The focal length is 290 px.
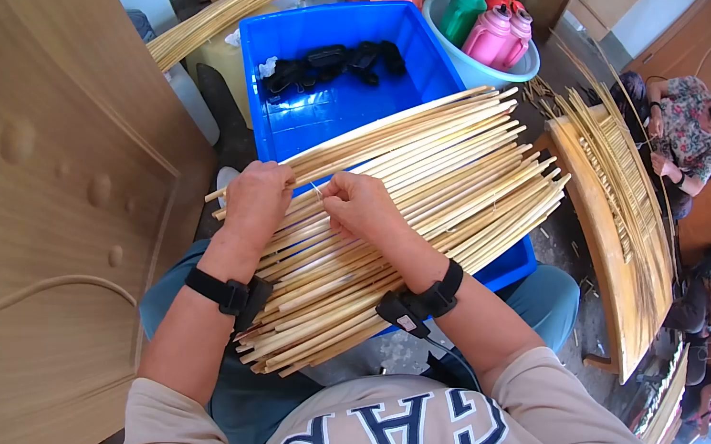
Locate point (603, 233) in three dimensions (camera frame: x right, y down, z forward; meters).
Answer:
(0.752, 0.041, 0.647)

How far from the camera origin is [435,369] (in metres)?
0.436

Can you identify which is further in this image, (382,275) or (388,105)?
(388,105)

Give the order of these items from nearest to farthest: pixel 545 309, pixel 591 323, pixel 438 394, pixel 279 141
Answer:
pixel 438 394
pixel 545 309
pixel 279 141
pixel 591 323

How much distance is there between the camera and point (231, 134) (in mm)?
810

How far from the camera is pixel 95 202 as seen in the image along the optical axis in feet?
1.065

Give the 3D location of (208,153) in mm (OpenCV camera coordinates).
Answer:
(-399, -185, 714)

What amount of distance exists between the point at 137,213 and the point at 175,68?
364 mm

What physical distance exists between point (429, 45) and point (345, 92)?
22.1cm

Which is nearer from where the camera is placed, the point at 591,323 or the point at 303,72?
the point at 303,72

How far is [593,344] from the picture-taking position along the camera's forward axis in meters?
0.823

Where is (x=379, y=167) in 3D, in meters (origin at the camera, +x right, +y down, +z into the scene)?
(0.035, -0.078, 0.415)

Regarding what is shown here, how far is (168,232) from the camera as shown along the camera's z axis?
0.587 metres

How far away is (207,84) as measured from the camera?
82.3 centimetres

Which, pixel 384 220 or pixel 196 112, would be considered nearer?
pixel 384 220

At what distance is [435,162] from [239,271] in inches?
12.75

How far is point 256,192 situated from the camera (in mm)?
299

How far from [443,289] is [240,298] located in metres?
0.213

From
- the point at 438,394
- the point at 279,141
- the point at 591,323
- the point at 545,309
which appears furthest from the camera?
the point at 591,323

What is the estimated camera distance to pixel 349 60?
0.634m

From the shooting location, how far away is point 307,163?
39.4cm

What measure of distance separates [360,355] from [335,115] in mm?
615

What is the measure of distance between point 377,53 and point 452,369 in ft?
2.290
